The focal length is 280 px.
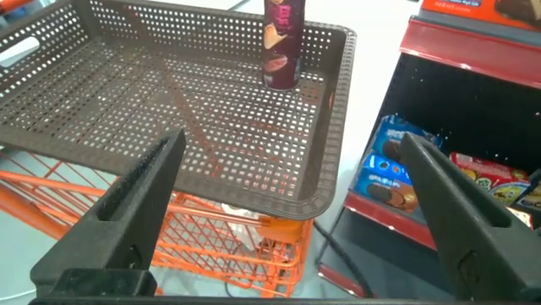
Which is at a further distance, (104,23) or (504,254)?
(104,23)

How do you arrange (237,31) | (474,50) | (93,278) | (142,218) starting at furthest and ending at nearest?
(237,31), (474,50), (142,218), (93,278)

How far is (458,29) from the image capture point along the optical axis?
325mm

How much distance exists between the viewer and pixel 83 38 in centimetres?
52.2

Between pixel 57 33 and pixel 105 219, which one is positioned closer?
pixel 105 219

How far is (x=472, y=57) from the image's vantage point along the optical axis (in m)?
0.324

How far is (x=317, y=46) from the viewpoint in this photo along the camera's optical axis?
1.500ft

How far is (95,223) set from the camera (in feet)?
0.253

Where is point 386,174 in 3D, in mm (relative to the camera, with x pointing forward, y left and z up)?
(552, -234, -35)

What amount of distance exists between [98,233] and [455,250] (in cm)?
10.8

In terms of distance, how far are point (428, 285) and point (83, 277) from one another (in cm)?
101.7

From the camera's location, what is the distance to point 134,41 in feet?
1.750

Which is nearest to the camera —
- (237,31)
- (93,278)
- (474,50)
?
(93,278)

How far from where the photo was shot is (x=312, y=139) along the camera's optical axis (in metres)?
0.385

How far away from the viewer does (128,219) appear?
0.079 m

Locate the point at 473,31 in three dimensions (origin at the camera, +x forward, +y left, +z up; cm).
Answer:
(32.1, -23.9, 14.6)

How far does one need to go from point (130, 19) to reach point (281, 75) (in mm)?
321

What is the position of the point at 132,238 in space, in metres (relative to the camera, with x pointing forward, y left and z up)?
(0.080, 0.040, -0.024)

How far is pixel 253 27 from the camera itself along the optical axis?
46.5cm

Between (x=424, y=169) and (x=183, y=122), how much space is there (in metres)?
0.353

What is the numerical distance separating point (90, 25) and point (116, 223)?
0.605 meters

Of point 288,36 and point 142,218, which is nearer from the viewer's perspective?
point 142,218
